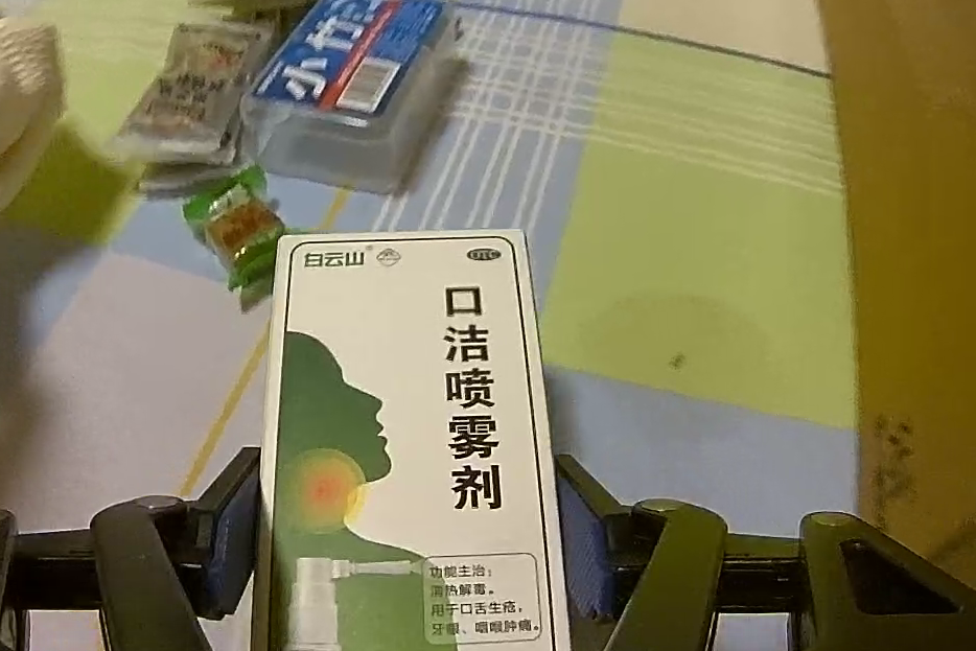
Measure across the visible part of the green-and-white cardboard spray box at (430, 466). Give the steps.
Real size ≈ 5.0 cm
Edge pixels: (261, 466), (552, 466)
Size in the image = 552 − 261 = 291 px
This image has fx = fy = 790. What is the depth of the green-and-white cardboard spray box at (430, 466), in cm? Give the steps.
Depth = focal length × real size ÷ size in the image = 790 × 5.0 ÷ 291 = 13.6 cm
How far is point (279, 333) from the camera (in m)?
0.15
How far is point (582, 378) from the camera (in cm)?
21.7
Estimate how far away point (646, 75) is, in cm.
29.9
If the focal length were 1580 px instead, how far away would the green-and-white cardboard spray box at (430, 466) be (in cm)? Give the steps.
Depth = focal length × real size ÷ size in the image = 1580 × 5.0 ÷ 291 = 27.1 cm
